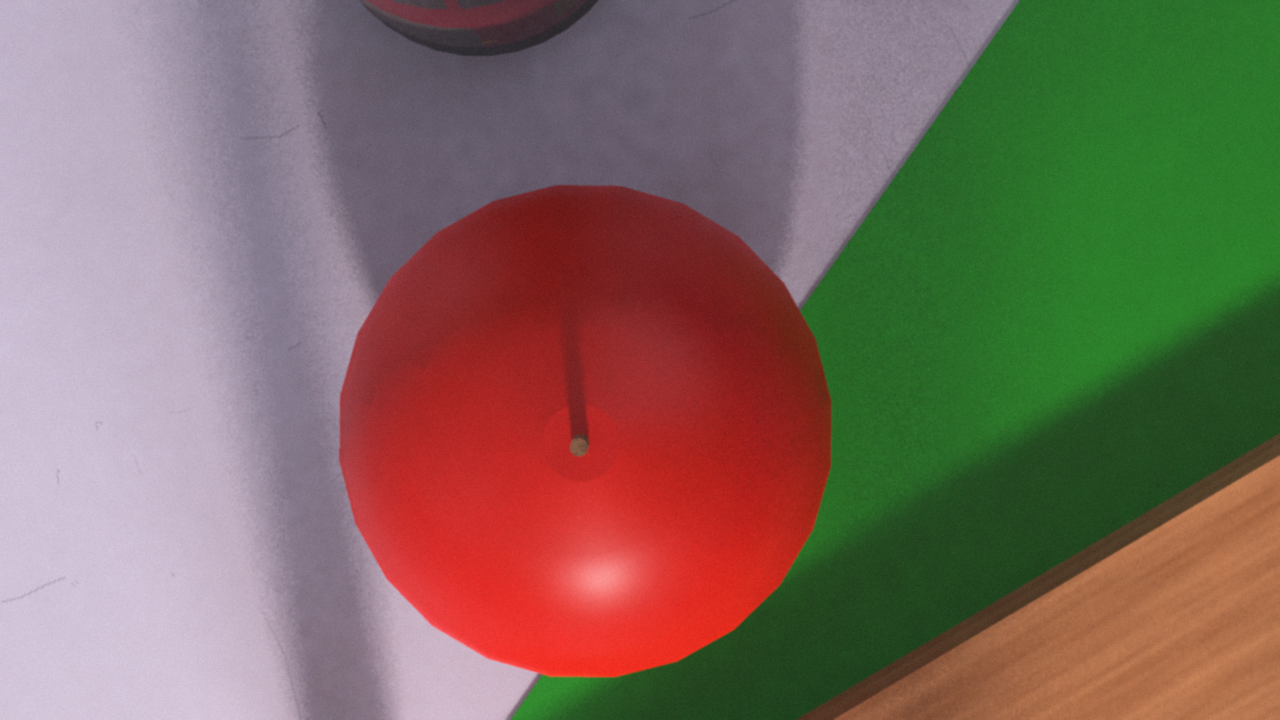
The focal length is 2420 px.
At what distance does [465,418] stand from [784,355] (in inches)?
1.90

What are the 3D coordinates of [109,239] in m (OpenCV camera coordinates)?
(-0.090, -0.020, 0.411)

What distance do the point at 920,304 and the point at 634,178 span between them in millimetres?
53

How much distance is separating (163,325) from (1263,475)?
18.5 cm

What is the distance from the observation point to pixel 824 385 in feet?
1.209

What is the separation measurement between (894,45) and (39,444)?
0.160 metres

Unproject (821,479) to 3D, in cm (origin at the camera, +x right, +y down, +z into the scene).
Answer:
(2.7, 1.8, 36.6)

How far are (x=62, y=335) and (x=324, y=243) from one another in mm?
47

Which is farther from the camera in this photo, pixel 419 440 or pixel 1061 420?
pixel 1061 420

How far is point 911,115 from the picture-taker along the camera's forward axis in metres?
0.410

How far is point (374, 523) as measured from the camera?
358mm

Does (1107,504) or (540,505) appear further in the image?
(1107,504)

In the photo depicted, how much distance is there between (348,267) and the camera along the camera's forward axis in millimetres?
411

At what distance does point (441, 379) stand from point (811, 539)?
91 mm

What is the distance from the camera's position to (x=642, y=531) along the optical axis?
34.3cm

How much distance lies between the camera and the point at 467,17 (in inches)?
13.92

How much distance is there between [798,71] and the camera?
41.0 centimetres

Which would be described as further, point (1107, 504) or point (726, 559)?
point (1107, 504)

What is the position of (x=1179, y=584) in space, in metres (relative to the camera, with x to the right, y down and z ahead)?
(0.088, 0.037, 0.394)

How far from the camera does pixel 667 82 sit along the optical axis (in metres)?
0.410

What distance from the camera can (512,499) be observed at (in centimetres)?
34.2
